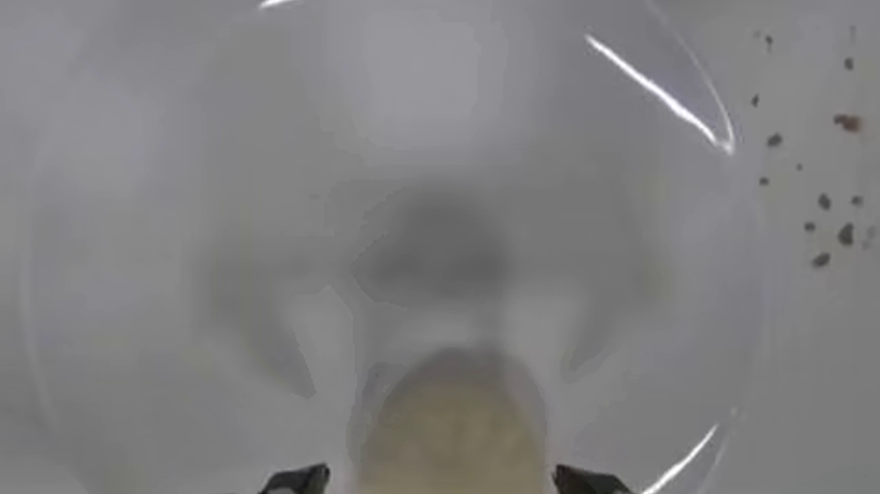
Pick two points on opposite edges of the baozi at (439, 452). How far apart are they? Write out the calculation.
True size ≈ 8.6 cm
Edge pixels: (357, 452), (544, 452)
Size in the image = 544 - 357 = 187 px
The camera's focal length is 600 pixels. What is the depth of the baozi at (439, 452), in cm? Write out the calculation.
Distance = focal length · true size / size in the image = 600 · 8.6 / 187 = 27.6 cm
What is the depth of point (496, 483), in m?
0.276
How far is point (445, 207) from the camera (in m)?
0.275
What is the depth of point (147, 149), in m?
0.257
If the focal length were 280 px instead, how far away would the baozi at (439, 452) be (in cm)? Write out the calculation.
Distance = focal length · true size / size in the image = 280 · 8.6 / 187 = 12.9 cm
